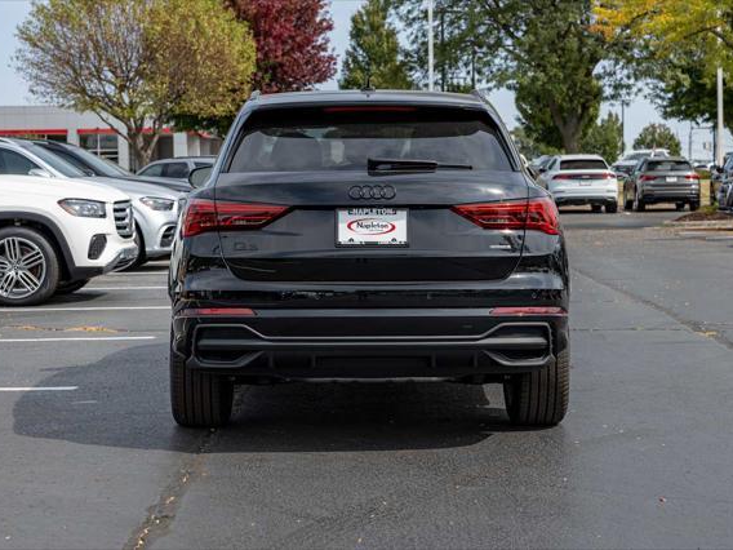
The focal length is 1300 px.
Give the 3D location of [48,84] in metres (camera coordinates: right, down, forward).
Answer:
(-9.85, -5.89, 40.26)

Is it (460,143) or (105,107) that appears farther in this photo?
(105,107)

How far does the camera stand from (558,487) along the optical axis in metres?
5.67

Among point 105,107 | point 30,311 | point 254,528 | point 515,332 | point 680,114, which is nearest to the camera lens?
point 254,528

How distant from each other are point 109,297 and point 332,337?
8.67m

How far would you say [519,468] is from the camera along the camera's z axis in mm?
6015

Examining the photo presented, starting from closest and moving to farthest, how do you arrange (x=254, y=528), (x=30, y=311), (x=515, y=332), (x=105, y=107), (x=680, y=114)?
(x=254, y=528) → (x=515, y=332) → (x=30, y=311) → (x=105, y=107) → (x=680, y=114)

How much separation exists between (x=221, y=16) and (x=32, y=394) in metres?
36.6

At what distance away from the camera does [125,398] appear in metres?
7.84

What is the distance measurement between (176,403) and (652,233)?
20.2 meters

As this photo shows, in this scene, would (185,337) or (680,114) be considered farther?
(680,114)

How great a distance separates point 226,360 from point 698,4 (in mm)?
24261

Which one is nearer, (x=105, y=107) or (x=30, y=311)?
(x=30, y=311)

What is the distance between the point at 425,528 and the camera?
5034 millimetres

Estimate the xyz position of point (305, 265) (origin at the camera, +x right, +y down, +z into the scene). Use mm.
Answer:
(-279, -44, 5920)

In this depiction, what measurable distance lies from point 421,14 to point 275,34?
20.1 ft

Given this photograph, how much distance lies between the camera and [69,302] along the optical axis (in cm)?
1364

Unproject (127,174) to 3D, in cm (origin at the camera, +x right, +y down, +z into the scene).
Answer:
(-348, -145, 1890)

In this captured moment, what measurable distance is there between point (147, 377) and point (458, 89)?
143ft

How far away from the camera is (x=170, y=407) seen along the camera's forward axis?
7.45 metres

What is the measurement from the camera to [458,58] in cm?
4882

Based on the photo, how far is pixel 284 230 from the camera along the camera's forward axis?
5.94 meters

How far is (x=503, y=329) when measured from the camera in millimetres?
5945
